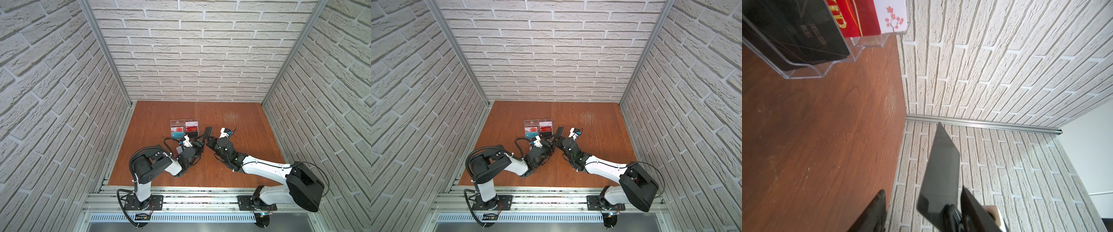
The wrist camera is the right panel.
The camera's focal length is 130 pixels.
### How distant is pixel (1074, 69) from pixel (848, 91)? [cm] Roughly is fine. Digits only.
76

### In this picture, how far from the camera is pixel (820, 204)? [cm] Roughly is fine. Digits only.
17

### Depth estimate for pixel (1074, 69), please. [cm] Roughly is fine. Digits only.
49

### Check if pixel (830, 184) is closer to camera than pixel (1050, 115).
Yep.

### Verify: pixel (987, 167) has smaller depth from the camera than pixel (949, 197).
Nope.

### What's the range from the camera to pixel (848, 91)? [cm] Roughly is fine. Digits only.
21

### Between pixel (830, 184) and pixel (820, 204), what's the distance? [cm] Roughly is fine. Digits only.
2

### Between pixel (1050, 115) and pixel (949, 197), what's the distance? [cm] Roughly is fine. Digits only.
92

